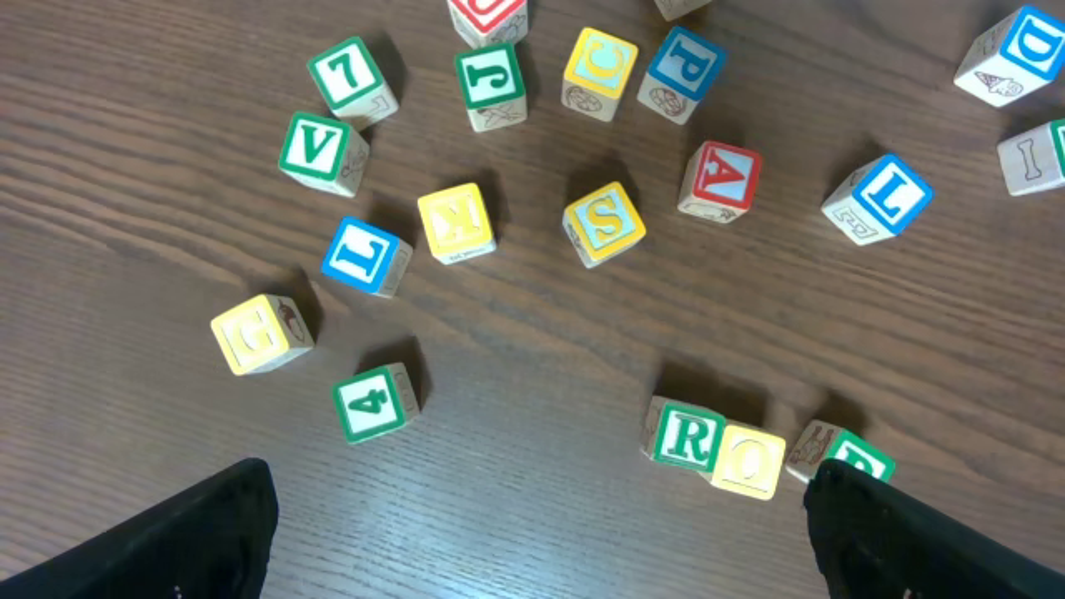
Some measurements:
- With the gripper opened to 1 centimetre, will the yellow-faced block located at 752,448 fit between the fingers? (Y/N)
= N.
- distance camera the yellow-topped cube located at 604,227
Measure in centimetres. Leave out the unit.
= 25.8
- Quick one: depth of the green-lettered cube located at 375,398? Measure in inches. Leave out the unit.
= 10.0
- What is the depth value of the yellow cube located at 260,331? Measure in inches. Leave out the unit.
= 10.1
